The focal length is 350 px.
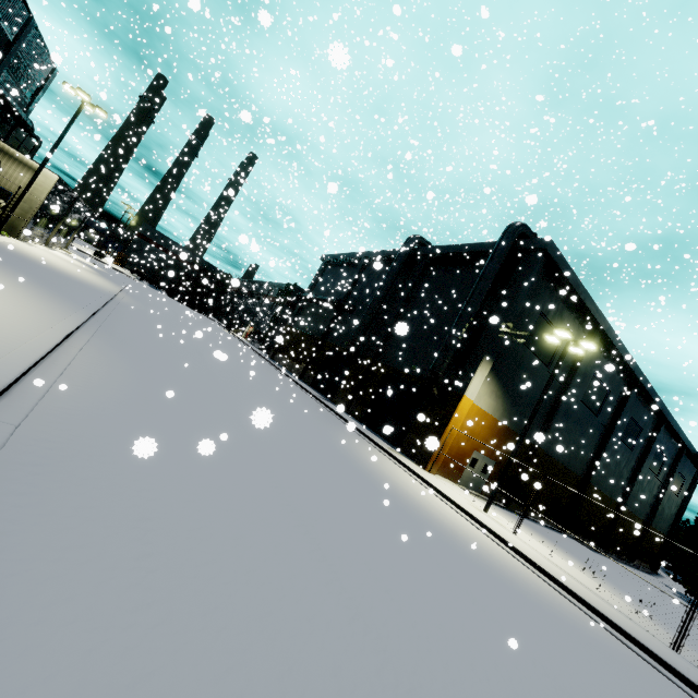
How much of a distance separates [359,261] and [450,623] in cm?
3744

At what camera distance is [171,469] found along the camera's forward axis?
566 cm

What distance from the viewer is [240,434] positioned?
30.5 ft

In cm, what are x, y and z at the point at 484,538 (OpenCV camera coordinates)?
(508, 707, 1305)

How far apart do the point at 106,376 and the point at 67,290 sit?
9.10 m

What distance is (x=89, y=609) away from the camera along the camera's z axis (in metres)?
2.83

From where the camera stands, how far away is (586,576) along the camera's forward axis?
15188 millimetres

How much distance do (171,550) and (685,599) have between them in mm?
56272

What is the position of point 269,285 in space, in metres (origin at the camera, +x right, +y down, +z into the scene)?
(-13.83, -11.16, 61.03)

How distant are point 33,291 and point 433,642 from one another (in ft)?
46.0

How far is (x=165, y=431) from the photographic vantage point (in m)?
6.94

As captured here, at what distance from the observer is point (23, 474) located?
12.5 feet

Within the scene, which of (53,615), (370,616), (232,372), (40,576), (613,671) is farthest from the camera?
(232,372)

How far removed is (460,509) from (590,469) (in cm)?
2358

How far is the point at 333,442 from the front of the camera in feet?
49.8

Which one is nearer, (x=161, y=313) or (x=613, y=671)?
(x=613, y=671)

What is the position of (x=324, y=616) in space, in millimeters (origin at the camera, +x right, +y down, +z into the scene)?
(-297, 3243, 4227)

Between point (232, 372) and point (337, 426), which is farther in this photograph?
point (337, 426)

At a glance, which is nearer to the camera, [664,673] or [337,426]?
[664,673]

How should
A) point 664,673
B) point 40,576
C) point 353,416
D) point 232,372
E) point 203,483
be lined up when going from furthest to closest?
point 353,416, point 232,372, point 664,673, point 203,483, point 40,576

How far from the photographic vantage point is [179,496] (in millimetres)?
5023

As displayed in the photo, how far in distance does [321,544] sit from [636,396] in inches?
1555

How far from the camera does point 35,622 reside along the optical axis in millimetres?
2537
